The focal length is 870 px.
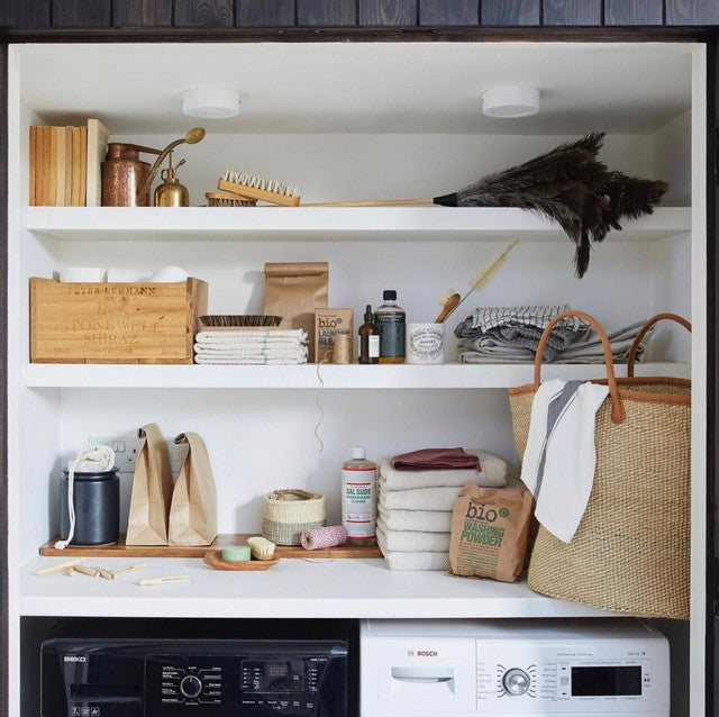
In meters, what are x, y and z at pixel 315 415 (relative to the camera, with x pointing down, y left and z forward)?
(0.16, 0.13, 2.49)

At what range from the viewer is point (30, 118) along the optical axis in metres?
2.27

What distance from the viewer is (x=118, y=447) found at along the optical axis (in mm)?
2484

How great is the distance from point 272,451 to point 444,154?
3.20 feet

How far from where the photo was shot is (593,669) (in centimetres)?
191

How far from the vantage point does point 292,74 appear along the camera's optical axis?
6.43ft

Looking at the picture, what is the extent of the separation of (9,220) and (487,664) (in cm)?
139

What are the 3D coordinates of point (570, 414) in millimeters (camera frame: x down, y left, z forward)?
(120, -453, 1875)

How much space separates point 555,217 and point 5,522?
1407 millimetres

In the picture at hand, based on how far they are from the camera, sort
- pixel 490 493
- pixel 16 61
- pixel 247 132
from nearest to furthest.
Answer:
pixel 16 61 → pixel 490 493 → pixel 247 132

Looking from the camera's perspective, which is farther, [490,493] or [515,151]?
[515,151]

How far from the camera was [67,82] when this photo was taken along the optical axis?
2.03 metres

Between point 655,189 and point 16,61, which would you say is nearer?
point 16,61

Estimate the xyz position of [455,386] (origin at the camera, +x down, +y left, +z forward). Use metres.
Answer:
(0.07, -0.24, 2.16)

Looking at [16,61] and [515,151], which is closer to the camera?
[16,61]

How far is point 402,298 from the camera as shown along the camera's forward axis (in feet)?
8.16

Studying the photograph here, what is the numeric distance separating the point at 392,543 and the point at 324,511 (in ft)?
0.90

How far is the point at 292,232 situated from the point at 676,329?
1.04m

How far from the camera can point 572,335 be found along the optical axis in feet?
7.28

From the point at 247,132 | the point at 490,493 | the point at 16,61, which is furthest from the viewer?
the point at 247,132

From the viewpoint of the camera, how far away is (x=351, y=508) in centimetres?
234

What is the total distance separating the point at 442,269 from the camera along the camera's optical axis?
8.16ft

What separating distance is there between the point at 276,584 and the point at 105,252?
1.08 m
